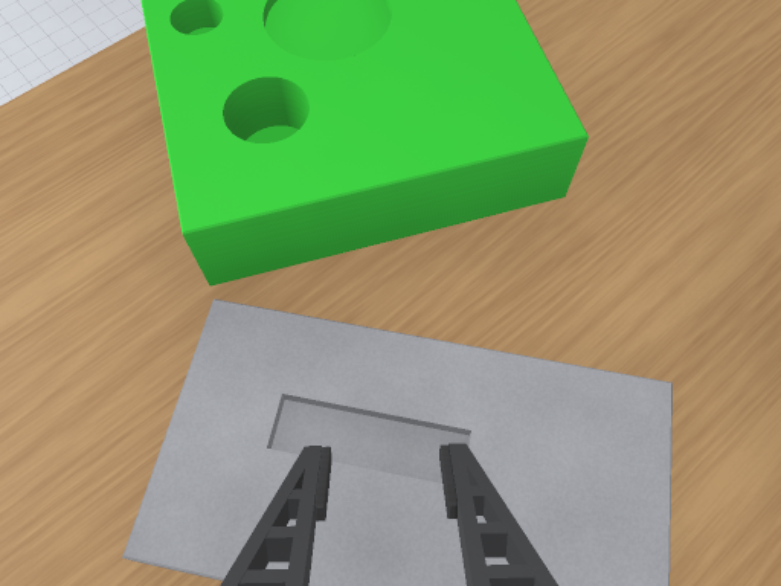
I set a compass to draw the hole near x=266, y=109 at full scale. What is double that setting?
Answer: 23 millimetres
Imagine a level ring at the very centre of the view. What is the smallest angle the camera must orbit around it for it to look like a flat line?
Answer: 63 degrees
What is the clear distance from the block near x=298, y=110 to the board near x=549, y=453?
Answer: 9 millimetres
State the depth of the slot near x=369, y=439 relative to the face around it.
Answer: 5 millimetres
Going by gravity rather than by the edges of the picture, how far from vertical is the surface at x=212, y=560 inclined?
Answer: 90 degrees
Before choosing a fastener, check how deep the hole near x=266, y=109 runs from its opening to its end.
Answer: 20 millimetres
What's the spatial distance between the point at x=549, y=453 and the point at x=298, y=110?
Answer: 118 millimetres
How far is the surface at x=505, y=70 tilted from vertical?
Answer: 90 degrees
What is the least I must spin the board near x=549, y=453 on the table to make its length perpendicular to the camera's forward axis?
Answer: 11 degrees
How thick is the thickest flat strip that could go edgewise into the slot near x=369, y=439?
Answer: 14 millimetres
